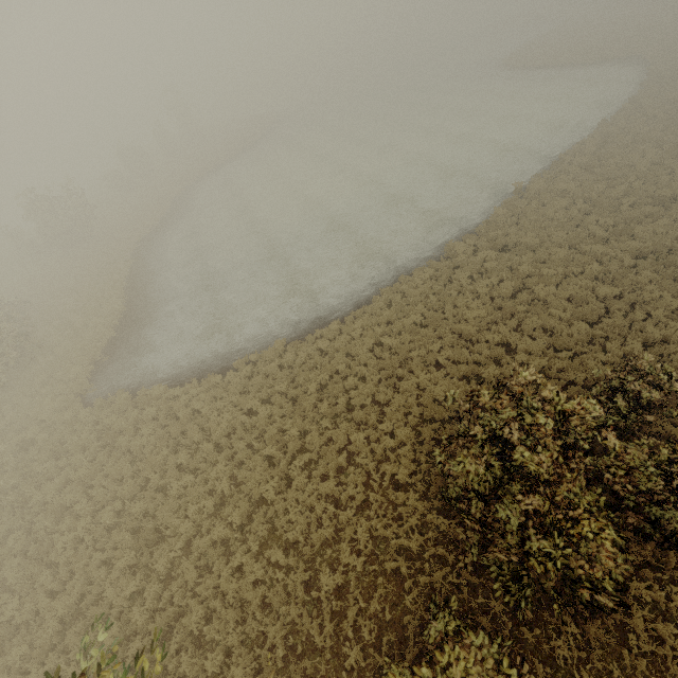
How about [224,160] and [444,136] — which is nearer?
[444,136]

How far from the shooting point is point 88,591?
35.9ft

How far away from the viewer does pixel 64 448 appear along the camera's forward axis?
15.3 m

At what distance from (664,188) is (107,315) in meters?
33.9

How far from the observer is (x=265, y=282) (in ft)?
71.7

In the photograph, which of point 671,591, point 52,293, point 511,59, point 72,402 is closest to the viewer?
point 671,591

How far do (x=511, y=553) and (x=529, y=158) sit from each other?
1074 inches

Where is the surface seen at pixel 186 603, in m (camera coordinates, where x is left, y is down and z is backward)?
(4.50, 7.82, -10.03)

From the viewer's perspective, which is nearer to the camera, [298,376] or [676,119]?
[298,376]

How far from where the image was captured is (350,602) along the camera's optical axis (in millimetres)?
8781

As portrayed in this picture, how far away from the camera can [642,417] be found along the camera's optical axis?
9.41 meters

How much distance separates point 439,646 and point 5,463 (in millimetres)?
18841

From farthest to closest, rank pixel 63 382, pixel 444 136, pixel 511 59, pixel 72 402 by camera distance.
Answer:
pixel 511 59
pixel 444 136
pixel 63 382
pixel 72 402

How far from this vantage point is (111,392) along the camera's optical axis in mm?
17641

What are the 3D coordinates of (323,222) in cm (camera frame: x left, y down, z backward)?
(118, -888, -2595)

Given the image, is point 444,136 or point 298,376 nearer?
point 298,376

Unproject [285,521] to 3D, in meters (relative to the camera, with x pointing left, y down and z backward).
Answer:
(1.72, 5.88, -10.91)

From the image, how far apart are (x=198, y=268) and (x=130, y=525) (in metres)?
18.3

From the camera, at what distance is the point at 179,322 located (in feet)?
68.4
